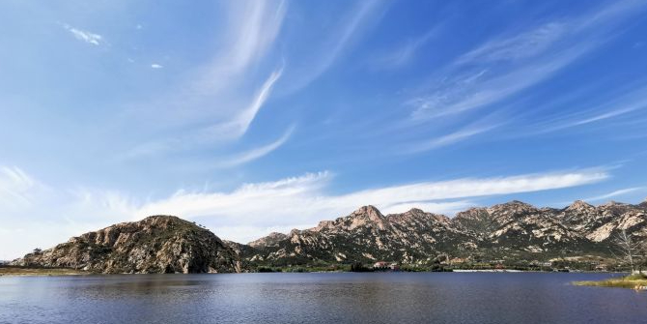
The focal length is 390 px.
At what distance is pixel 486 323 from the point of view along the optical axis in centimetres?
7654

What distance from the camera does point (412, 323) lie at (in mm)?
77576

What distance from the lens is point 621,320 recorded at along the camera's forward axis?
7656cm

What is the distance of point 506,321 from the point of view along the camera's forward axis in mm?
79023

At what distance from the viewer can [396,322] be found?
79544 millimetres

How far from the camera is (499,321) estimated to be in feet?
259

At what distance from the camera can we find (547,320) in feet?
262

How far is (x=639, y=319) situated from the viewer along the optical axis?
250ft

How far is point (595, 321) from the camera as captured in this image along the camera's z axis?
7694 cm
